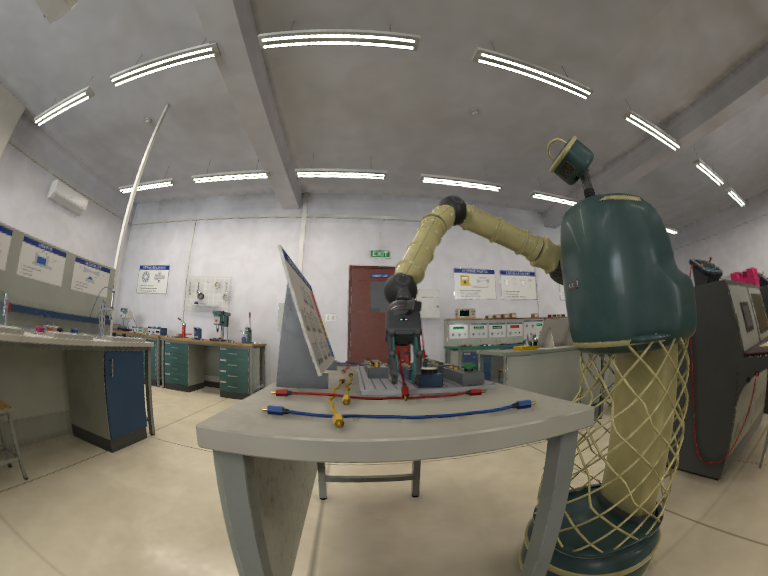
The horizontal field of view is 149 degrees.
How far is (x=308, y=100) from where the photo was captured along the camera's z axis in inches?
105.37

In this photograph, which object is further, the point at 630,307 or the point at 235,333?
the point at 235,333

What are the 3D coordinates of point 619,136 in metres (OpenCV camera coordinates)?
(3.151, -2.027, 2.657)

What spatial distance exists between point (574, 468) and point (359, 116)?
3.88m

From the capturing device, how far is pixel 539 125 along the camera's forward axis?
2.87m

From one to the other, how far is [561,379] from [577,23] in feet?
10.51

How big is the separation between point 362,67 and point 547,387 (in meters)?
3.41

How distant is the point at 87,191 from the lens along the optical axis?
2.94 meters

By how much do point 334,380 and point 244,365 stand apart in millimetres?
3378

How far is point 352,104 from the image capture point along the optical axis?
2788 mm

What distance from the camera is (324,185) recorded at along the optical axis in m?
4.62

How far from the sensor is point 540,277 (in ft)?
16.66

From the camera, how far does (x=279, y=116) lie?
2884 mm

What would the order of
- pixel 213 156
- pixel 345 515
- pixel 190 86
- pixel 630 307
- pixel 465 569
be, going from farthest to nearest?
pixel 213 156 → pixel 190 86 → pixel 345 515 → pixel 465 569 → pixel 630 307

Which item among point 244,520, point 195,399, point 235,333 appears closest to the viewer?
point 244,520

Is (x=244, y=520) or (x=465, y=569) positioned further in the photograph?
(x=465, y=569)

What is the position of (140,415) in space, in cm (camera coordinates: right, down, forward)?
(-189.2, 99.1, 157.1)

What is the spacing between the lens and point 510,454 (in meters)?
1.85

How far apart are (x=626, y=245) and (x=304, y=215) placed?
470.9cm

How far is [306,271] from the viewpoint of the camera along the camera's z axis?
4619 mm

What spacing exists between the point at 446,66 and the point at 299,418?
3.02m

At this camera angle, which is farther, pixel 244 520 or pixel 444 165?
pixel 444 165

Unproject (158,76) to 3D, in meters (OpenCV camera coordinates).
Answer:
(-2.344, -2.199, 1.830)
